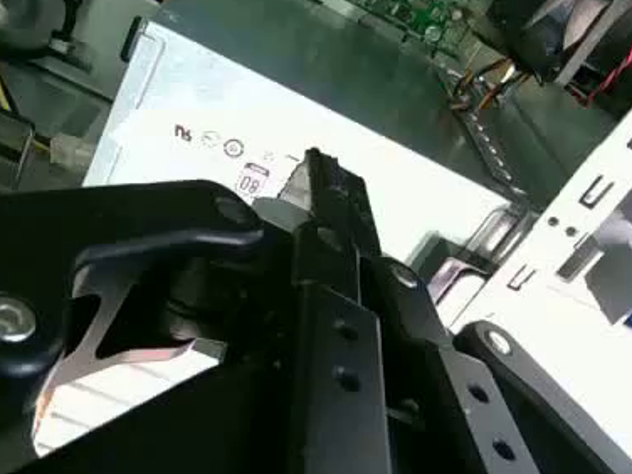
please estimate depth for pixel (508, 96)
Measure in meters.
I'd say 0.306 m.
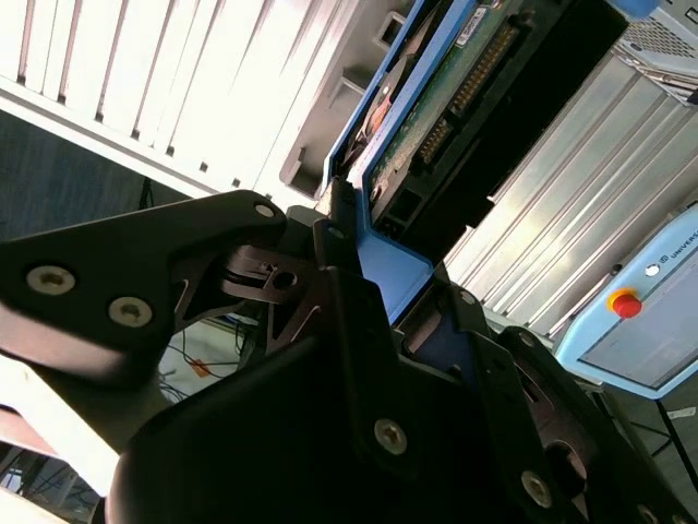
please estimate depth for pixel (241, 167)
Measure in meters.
I'd say 0.493 m.
